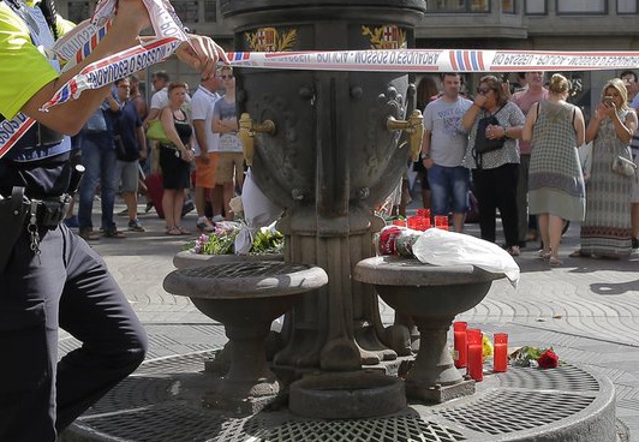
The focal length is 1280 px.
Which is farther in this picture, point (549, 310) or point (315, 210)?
point (549, 310)

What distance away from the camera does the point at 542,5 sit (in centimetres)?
3684

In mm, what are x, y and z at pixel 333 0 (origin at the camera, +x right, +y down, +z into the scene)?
(55, -921, 5399)

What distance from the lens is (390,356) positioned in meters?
5.63

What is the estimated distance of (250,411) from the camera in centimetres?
511

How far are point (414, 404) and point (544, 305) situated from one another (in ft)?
16.0

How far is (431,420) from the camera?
4940mm

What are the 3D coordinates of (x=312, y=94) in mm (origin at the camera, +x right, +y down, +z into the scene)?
(-30, -536, 5455)

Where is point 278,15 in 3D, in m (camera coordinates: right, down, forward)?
(-0.18, -0.88, 5.52)

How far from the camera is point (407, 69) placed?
4943 mm

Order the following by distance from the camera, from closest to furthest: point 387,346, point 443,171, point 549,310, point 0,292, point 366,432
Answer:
point 0,292 → point 366,432 → point 387,346 → point 549,310 → point 443,171

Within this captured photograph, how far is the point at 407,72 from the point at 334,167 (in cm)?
52

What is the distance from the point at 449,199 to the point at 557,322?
4328mm

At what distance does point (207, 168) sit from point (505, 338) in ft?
30.8

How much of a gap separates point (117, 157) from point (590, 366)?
969cm

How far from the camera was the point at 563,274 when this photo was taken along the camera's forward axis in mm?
11902

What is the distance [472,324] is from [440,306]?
356 centimetres

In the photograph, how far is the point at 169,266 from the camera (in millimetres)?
12204

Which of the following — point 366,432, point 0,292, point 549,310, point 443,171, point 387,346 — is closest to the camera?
point 0,292

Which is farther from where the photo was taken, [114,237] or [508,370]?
[114,237]

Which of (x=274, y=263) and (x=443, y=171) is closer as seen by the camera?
(x=274, y=263)

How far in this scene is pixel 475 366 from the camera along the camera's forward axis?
563 centimetres

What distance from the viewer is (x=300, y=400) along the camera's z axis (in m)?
5.03
